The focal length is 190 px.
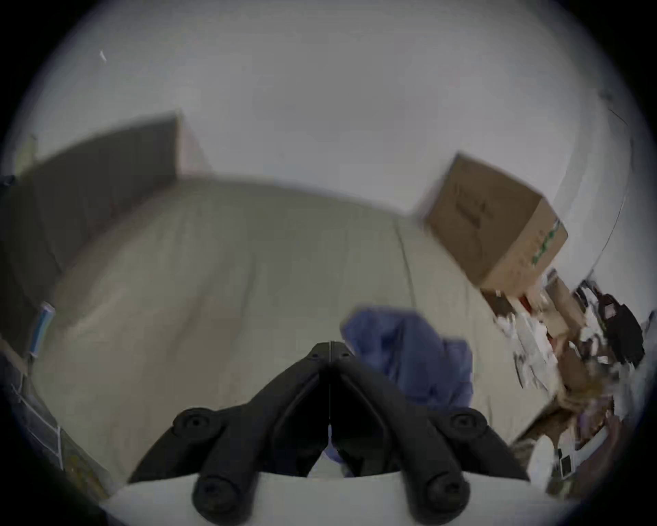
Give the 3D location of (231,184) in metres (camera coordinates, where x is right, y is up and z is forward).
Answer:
(-0.466, 0.381, 0.812)

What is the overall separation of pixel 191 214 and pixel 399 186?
1011mm

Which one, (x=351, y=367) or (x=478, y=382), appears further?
(x=478, y=382)

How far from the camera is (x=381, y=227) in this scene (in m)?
0.819

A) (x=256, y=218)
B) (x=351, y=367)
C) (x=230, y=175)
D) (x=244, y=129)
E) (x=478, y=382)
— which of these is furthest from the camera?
(x=230, y=175)

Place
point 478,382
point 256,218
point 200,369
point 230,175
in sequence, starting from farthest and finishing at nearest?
1. point 230,175
2. point 256,218
3. point 478,382
4. point 200,369

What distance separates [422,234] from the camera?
3.007ft

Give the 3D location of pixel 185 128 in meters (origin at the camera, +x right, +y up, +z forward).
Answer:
(-0.752, 0.711, 0.669)

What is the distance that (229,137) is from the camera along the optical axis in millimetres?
756

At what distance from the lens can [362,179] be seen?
3.166 ft

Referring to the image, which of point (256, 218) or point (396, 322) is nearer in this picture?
point (396, 322)

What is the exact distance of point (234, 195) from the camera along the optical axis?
72.7 centimetres

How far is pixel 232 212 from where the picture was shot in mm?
617

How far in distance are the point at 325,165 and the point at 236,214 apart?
53.2 cm

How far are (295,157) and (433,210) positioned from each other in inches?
33.74

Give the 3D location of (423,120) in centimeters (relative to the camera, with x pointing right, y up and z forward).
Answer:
(48.1, 73.2, 73.6)

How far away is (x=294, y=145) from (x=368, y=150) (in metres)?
0.369

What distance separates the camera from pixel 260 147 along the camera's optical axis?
0.814 m

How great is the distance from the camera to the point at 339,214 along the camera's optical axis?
80.8 cm

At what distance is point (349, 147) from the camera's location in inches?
33.34

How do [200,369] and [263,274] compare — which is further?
[263,274]

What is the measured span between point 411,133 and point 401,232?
529 millimetres

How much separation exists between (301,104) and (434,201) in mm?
922
